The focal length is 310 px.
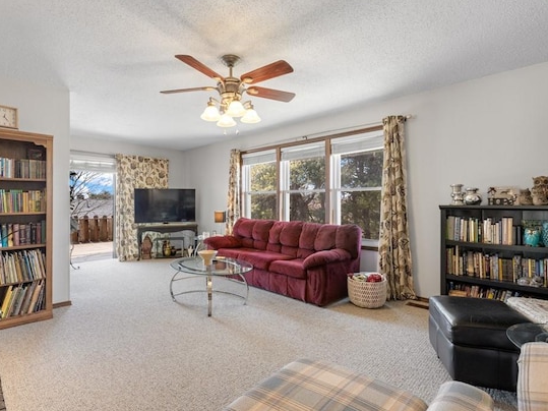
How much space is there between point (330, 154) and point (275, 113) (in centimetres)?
106

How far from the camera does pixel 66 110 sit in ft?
11.2

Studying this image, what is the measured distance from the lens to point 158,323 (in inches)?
119

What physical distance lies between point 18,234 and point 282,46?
316cm

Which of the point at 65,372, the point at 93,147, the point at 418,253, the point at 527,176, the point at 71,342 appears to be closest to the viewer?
the point at 65,372

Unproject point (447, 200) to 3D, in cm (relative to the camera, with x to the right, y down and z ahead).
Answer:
(201, -5, 372)

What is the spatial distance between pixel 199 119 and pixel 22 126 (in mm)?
2323

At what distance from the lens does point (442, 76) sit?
11.1ft

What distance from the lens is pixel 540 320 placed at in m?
2.02

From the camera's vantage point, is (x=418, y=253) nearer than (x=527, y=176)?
No

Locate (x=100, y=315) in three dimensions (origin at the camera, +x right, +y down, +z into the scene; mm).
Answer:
(-1851, 1171, 3176)

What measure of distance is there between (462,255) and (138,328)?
338 centimetres

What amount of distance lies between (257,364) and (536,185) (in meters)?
2.93

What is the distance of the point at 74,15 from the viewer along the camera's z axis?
209cm

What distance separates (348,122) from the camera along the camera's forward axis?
456 centimetres

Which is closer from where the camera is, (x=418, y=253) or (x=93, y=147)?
(x=418, y=253)

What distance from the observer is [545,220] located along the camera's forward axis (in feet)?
10.1

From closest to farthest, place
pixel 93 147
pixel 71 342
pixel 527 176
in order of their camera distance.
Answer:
pixel 71 342 → pixel 527 176 → pixel 93 147

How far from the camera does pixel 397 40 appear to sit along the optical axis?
2582mm

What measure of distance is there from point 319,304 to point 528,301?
6.16 feet

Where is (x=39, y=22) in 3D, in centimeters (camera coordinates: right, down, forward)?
(-172, -133, 215)

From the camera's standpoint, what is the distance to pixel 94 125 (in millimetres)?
5037

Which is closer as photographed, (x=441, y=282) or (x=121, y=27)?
(x=121, y=27)
